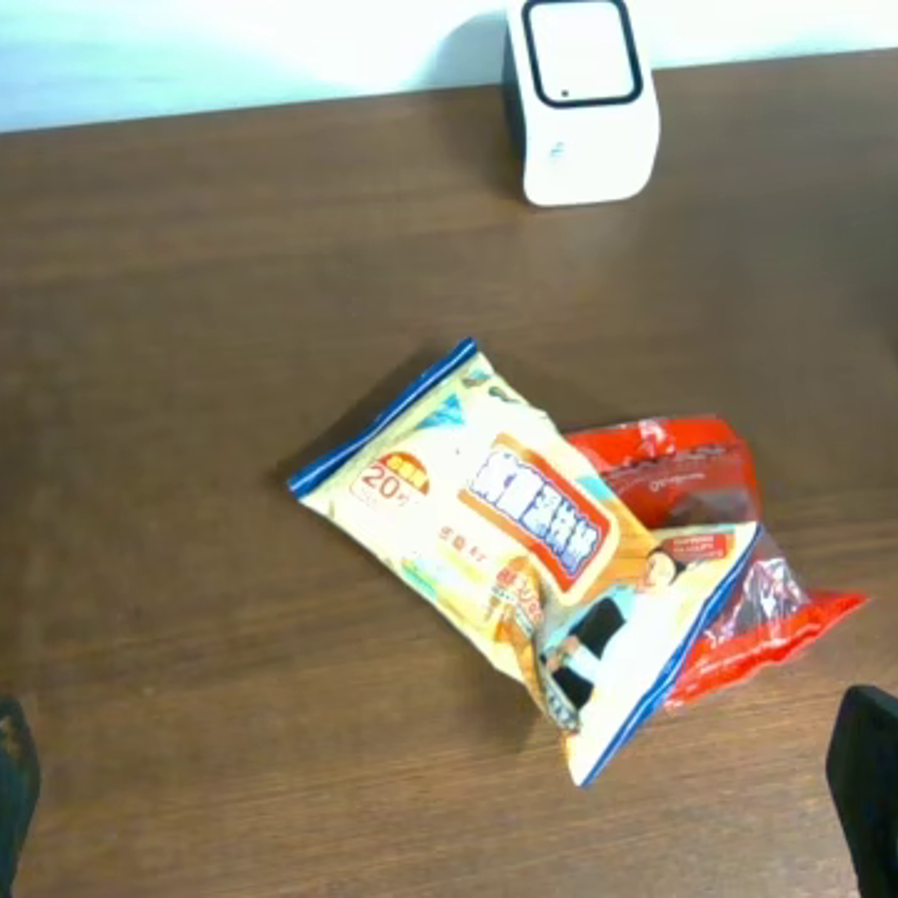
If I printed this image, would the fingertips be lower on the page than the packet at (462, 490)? Yes.
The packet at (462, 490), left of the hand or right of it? Right.
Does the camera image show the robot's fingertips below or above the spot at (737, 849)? Above.
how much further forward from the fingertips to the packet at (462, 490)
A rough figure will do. About 283 millimeters.
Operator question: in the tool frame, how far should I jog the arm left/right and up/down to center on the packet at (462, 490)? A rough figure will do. Right: 12 millimeters / down: 123 millimeters.
